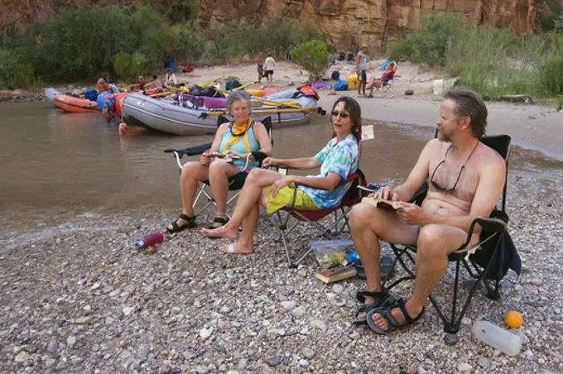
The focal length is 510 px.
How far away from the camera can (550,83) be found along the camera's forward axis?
11.5m

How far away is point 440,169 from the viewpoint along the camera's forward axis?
112 inches

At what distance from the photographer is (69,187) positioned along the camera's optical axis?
6723 millimetres

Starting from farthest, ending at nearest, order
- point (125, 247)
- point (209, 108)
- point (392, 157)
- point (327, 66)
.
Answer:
point (327, 66), point (209, 108), point (392, 157), point (125, 247)

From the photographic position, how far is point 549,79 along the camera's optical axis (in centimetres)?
1151

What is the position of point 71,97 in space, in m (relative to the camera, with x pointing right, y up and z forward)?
(-6.26, 2.68, 15.30)

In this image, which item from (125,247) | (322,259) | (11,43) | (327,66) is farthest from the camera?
(11,43)

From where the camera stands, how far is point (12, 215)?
5.46 meters

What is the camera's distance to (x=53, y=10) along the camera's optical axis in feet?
106

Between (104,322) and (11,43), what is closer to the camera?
(104,322)

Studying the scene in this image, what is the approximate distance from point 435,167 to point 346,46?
30.1m

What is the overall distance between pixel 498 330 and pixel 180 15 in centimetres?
3518

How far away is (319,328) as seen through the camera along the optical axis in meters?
2.75

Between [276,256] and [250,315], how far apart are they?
87 centimetres

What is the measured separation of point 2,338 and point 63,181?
15.5ft

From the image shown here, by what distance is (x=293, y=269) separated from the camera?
11.4 feet

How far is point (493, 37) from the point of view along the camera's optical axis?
58.0 ft

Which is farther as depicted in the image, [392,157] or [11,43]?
[11,43]

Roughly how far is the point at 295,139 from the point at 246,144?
6.04 meters

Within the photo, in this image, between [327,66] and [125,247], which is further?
[327,66]

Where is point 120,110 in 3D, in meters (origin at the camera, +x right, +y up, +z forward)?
(-3.78, 1.80, 12.04)

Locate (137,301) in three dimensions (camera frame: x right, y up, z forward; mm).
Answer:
(-859, -685, 3066)

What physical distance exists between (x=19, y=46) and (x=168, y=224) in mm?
26800
